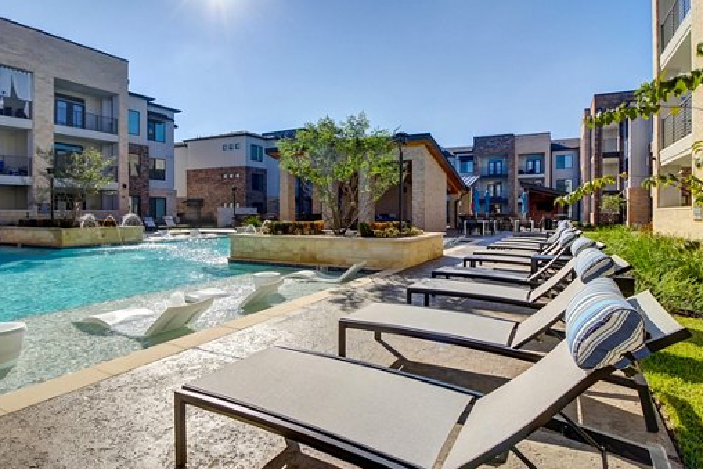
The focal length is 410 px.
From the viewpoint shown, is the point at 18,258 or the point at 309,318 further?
the point at 18,258

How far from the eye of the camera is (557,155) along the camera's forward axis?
133 ft

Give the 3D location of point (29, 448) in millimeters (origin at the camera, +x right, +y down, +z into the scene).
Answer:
(-1797, 1204, 2382)

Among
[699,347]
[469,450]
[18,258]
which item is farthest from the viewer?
[18,258]

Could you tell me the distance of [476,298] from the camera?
4.51 metres

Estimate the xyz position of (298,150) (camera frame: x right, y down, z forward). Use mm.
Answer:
(-1653, -2656, 13077)

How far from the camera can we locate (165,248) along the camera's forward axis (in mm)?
17609

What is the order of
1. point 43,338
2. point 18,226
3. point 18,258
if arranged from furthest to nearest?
point 18,226, point 18,258, point 43,338

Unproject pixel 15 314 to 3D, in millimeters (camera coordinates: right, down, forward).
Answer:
(-5451, 1313, 6975)

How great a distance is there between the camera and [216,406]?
80.3 inches

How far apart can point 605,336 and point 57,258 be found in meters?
16.9

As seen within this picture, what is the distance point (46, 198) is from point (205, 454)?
27.9m

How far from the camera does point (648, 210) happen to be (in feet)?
65.8

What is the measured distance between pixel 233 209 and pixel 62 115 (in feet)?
39.7

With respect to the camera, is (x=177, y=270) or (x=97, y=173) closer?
(x=177, y=270)

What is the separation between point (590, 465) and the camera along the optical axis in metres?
2.09

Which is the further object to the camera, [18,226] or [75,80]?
[75,80]

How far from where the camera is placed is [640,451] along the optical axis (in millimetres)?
1676

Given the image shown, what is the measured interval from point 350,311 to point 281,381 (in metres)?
3.11

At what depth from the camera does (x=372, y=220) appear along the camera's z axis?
1867cm

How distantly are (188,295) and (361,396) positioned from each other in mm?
5192

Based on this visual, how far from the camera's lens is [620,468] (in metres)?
2.08

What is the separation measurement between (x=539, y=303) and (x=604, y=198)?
2287 centimetres
